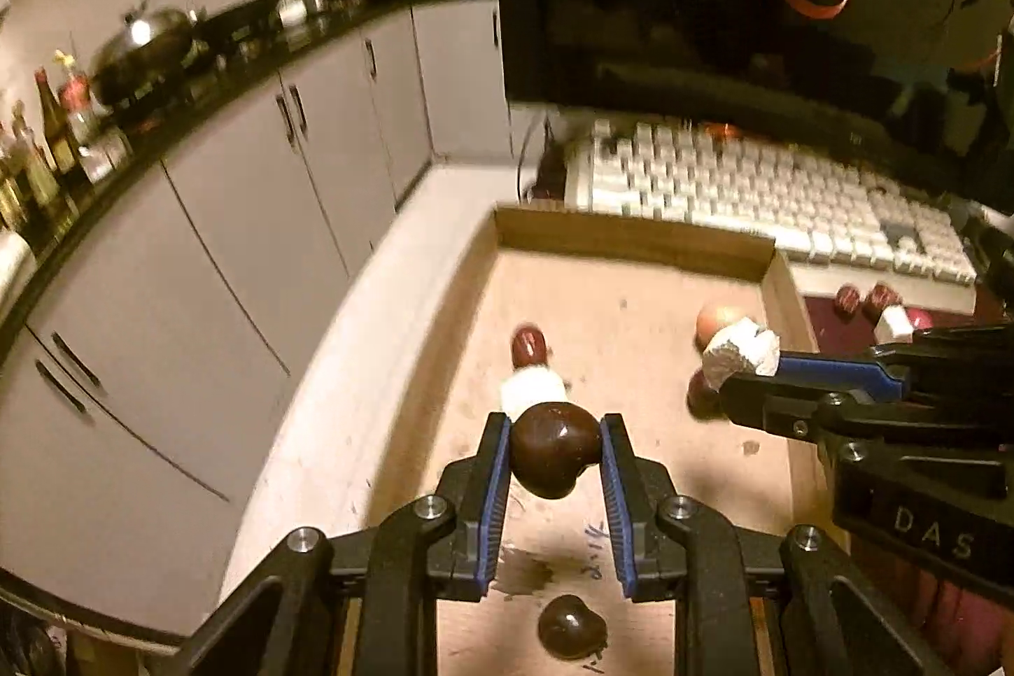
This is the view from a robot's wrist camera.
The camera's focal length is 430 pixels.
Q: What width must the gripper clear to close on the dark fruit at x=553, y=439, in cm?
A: 3 cm
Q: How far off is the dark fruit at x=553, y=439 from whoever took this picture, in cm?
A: 11 cm
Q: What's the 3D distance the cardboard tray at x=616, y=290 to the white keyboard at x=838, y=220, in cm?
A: 22 cm
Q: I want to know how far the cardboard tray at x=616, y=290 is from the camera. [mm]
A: 281 mm
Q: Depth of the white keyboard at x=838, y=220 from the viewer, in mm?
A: 318 mm
